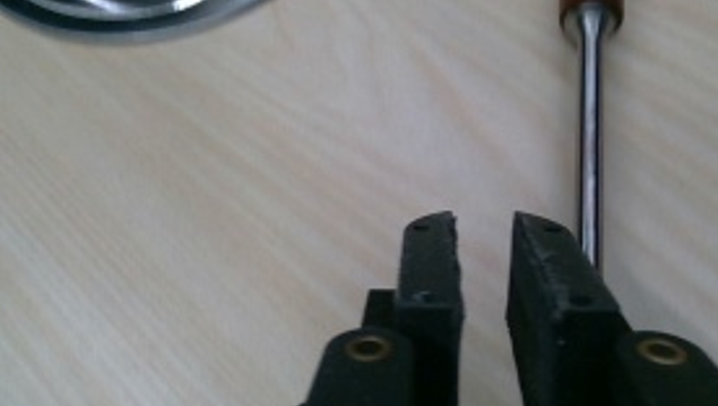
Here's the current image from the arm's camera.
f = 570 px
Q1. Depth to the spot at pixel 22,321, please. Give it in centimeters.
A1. That's 16.0cm.

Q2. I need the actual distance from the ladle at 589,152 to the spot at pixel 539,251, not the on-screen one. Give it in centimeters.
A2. Somewhere around 6.5cm.

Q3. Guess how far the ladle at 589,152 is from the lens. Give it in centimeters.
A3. Somewhere near 13.9cm.

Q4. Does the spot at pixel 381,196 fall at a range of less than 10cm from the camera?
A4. No.

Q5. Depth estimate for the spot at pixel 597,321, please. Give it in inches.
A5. Somewhere near 2.7in.

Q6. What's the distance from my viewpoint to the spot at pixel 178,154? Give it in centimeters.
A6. Estimated at 17.1cm.

